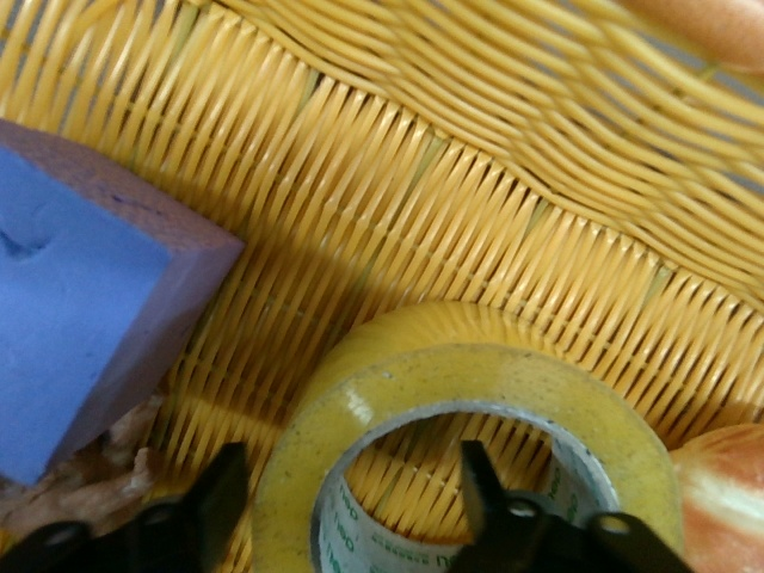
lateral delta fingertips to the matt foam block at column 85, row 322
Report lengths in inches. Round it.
left by 2 in
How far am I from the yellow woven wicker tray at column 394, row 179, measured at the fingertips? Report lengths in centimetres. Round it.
10 cm
